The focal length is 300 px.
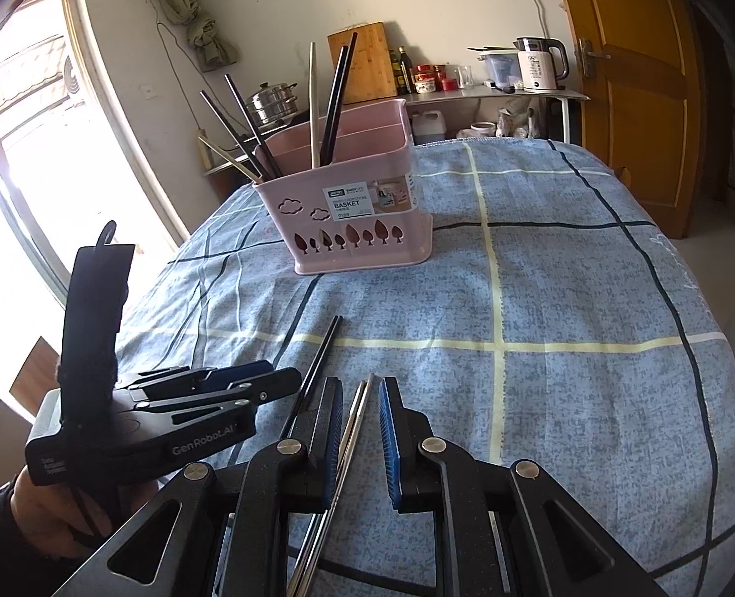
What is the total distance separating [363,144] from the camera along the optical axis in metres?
0.254

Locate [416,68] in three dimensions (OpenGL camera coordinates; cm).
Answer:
(25.3, 114.6, -118.3)

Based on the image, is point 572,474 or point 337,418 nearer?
point 337,418

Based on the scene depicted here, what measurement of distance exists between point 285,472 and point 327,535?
0.356 feet

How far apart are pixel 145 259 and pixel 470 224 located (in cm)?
361.4

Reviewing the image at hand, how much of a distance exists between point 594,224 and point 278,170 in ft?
1.102

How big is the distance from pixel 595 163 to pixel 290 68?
166.3 cm

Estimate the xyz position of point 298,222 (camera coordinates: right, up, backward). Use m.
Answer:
(-0.066, 0.073, -0.281)

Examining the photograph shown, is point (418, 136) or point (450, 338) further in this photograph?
point (418, 136)

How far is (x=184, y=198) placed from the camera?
129.6 cm

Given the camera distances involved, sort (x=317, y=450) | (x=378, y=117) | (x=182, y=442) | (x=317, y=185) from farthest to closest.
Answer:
(x=378, y=117) > (x=317, y=185) > (x=182, y=442) > (x=317, y=450)

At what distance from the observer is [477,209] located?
1.052 feet

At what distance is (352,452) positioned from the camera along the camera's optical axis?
16.7 centimetres

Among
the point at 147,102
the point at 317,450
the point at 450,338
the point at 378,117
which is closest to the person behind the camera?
the point at 317,450

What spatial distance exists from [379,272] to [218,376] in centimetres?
16.8

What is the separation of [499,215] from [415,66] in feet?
4.564

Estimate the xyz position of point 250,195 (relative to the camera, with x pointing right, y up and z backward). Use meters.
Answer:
(-0.251, 0.225, -0.600)

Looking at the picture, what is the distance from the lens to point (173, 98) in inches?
42.50

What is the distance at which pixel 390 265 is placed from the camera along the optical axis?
29.1 cm

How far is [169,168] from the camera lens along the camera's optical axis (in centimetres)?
117.4

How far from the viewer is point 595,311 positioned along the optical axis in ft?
0.597

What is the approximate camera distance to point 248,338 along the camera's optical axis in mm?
266

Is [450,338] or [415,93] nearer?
[450,338]
